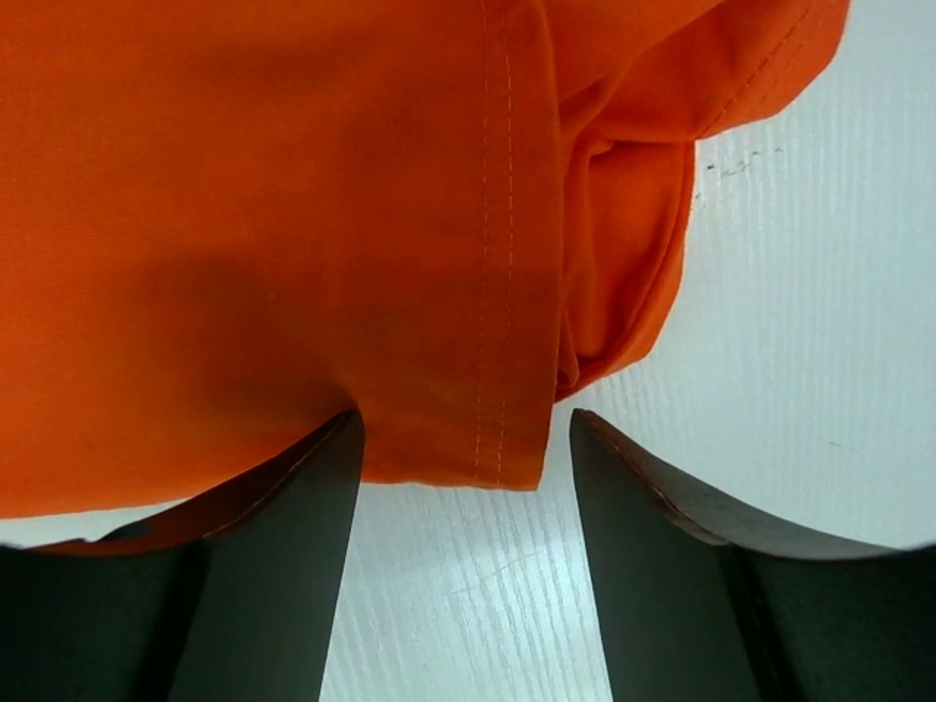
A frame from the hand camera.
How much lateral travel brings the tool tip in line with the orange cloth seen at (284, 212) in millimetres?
left by 40 mm
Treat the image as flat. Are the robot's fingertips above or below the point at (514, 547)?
above
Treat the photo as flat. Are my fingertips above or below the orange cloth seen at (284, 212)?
below
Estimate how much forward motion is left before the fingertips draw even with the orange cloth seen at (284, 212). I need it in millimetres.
approx. 23 mm
